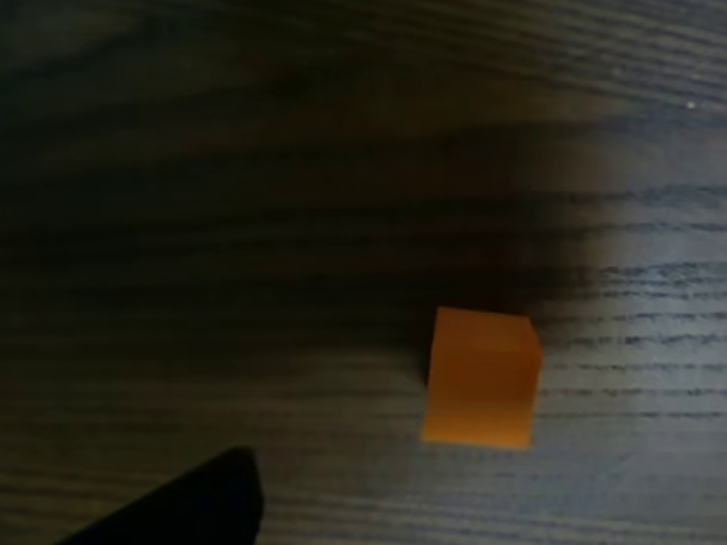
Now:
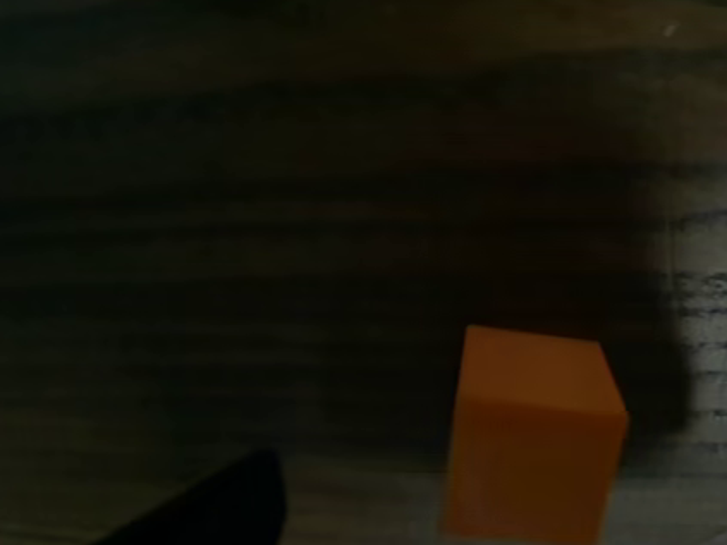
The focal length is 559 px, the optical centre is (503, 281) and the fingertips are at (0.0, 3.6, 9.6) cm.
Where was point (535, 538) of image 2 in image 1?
[487, 441]
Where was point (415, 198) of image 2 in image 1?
[402, 219]
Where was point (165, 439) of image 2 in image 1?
[220, 396]
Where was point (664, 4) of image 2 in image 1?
[560, 94]
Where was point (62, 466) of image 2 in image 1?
[138, 422]
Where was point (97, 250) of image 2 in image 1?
[179, 257]
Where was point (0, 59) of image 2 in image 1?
[122, 129]
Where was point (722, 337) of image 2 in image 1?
[613, 312]
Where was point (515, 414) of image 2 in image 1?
[470, 352]
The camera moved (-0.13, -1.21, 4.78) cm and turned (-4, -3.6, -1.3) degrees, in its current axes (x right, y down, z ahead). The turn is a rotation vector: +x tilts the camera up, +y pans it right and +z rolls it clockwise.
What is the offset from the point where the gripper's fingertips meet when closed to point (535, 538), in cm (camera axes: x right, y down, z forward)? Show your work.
In image 1: (487, 441)
Lens distortion: small
Without the rotation = (487, 441) rotated by (4, 3.6, 1.3) degrees = (519, 400)
Shift in y = 400 - 538 = -138 px
Pixels from centre = 400 - 281 = 119 px
Depth = (focal length * move down - pixels from centre * move ahead) / shift = (559 * (-1.21) - 119 * 4.78) / (-138) = (-676.39 - 568.82) / (-138) = -1245.21 / (-138) = 9.0 cm
Right of the camera = (x - centre x) * depth / focal length = (535 - 503) * 9.0 / 559 = 0.5 cm
Down from the camera = (y - centre y) * depth / focal length = (538 - 281) * 9.0 / 559 = 4.1 cm
From the fingertips = (right, down, depth) - fingertips = (0.5, 4.1, 9.0) - (0.0, 3.6, 9.6) = (0.5, 0.5, -0.6) cm
Between the fingers? yes
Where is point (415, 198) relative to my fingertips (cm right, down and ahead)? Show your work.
In image 1: (402, 219)
Lens distortion: small
Without the rotation = (402, 219) rotated by (4, 3.6, 1.3) degrees = (439, 178)
Shift in x = 439 - 415 = 24 px
Pixels from centre = 439 - 503 = -64 px
Depth = (focal length * move right - pixels from centre * move ahead) / shift = (559 * (-0.13) - (-64) * 4.78) / 24 = (-72.67 - (-305.92)) / 24 = 233.25 / 24 = 9.7 cm
Right of the camera = (x - centre x) * depth / focal length = (415 - 503) * 9.7 / 559 = -1.5 cm
Down from the camera = (y - centre y) * depth / focal length = (198 - 281) * 9.7 / 559 = -1.4 cm
From the fingertips = (right, down, depth) - fingertips = (-1.5, -1.4, 9.7) - (0.0, 3.6, 9.6) = (-1.5, -5.0, 0.1) cm
Between the fingers? no
